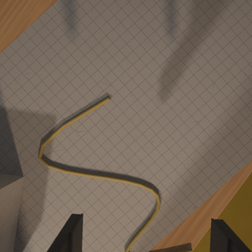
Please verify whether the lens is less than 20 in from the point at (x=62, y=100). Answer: Yep
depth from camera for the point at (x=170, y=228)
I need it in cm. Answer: That's 23.8 cm.
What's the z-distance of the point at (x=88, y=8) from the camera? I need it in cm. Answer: 23.4 cm from the camera.
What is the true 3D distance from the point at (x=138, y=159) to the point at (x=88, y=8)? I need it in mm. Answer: I get 158 mm.
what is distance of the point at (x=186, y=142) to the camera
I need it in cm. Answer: Estimated at 23.5 cm.
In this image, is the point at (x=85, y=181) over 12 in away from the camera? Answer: Nope
